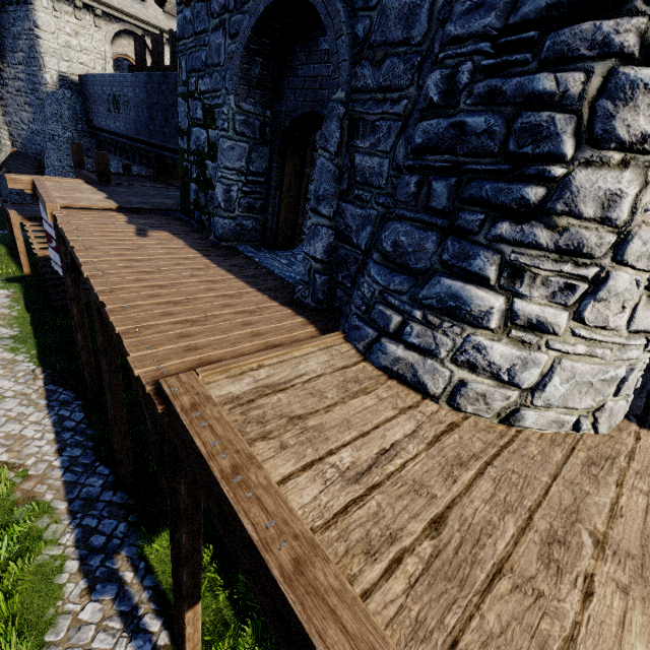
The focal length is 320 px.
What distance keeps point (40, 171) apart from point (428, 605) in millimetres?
30094

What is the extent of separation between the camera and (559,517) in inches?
95.5

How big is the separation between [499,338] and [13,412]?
1254 centimetres

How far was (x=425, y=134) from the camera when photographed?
3420mm

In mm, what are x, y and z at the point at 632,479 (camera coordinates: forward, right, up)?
(2920, 2760, -1392)

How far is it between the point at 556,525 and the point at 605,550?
0.31 metres

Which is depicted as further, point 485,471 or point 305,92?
point 305,92

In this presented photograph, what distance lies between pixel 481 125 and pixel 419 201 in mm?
885

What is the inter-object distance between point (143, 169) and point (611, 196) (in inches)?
787

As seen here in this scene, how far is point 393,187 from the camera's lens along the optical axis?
406 cm

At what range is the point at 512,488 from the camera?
8.50ft

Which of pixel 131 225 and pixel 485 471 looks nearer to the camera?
pixel 485 471

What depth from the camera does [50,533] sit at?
6.93 metres

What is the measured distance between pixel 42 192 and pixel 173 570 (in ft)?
31.0

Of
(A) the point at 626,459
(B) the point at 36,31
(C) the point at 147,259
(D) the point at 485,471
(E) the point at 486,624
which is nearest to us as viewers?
(E) the point at 486,624

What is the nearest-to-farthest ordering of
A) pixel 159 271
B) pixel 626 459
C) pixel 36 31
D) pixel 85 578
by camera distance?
pixel 626 459 < pixel 159 271 < pixel 85 578 < pixel 36 31

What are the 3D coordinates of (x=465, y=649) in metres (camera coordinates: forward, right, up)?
(1.63, 0.71, -1.63)

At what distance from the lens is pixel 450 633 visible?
1684mm

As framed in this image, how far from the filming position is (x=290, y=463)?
242 cm

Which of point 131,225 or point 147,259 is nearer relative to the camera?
point 147,259

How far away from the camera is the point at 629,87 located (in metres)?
2.31

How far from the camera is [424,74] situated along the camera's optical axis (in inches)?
139

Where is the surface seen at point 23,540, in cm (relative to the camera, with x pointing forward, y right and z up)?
(674, -625, -448)
